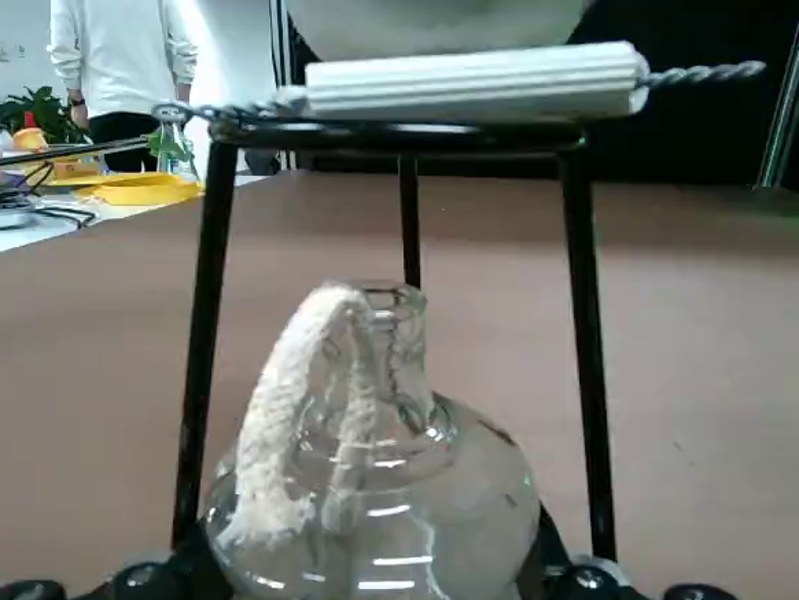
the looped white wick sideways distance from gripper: Left: 1.7 cm
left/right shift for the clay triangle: Right: 2.1 cm
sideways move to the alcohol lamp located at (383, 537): Right: 0.4 cm
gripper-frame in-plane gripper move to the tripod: Right: 4.5 cm, up: 5.2 cm
